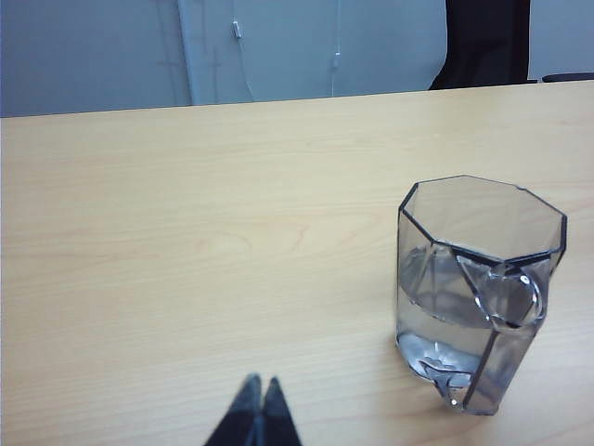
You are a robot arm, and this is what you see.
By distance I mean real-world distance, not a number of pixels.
**need distance point column 415, row 316 to point column 316, row 50**
approx. 1719 mm

**Report the depth difference of point column 548, row 52 with respect to point column 220, row 414.**
approx. 1725 mm

**Can you tell if point column 121, row 308 is closer to the camera than point column 415, row 316?**
no

**Point column 166, row 187 or point column 316, row 50: which one is nearer the camera?**
point column 166, row 187

